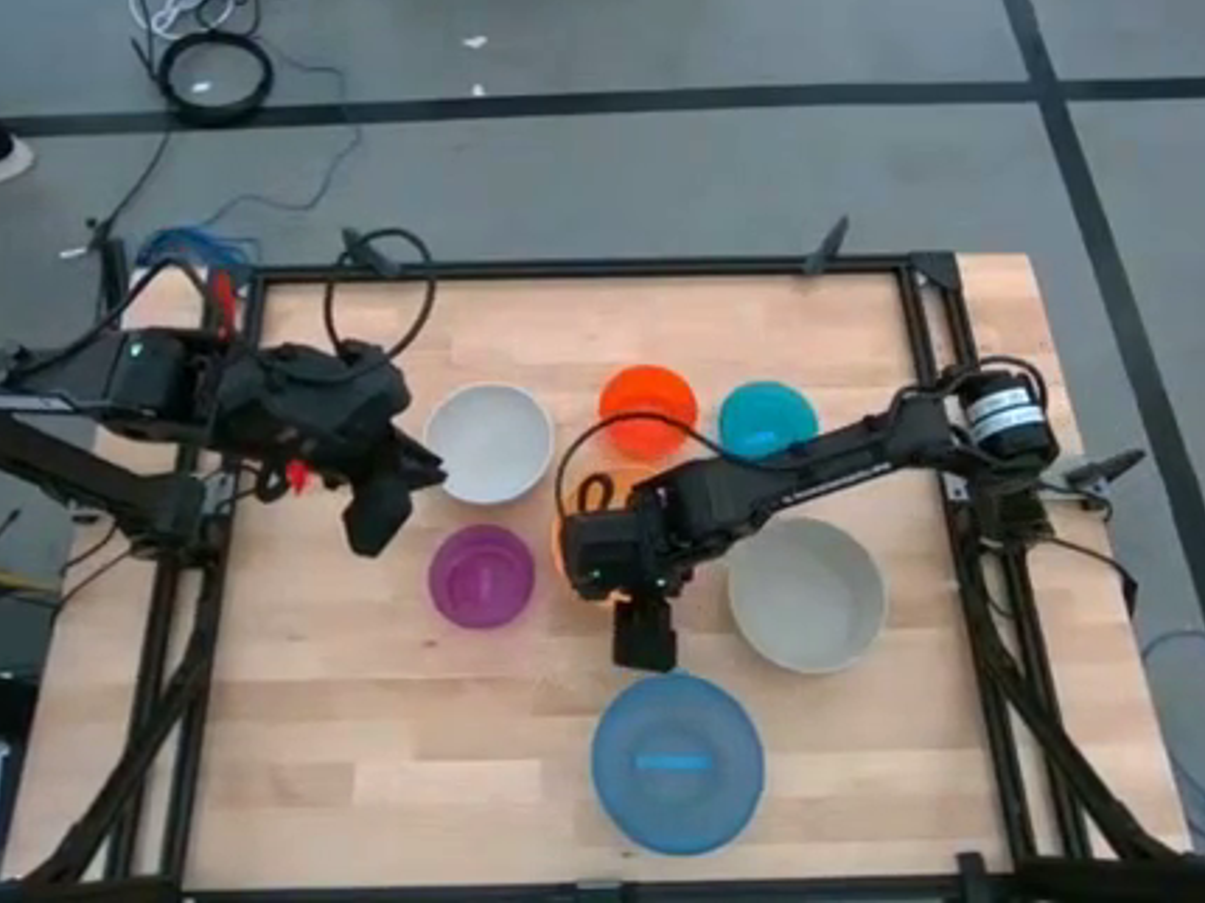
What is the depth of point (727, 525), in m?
0.725
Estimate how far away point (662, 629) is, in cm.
85.4
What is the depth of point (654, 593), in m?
0.864
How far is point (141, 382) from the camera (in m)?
0.598
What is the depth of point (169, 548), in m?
0.911
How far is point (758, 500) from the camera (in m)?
0.718
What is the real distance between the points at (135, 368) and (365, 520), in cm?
18.9
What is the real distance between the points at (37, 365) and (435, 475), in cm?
30.4
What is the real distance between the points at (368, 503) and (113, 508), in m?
0.353
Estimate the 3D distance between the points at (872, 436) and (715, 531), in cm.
14.6
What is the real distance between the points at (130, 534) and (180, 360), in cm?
36.7
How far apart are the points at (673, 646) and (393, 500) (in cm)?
34.0
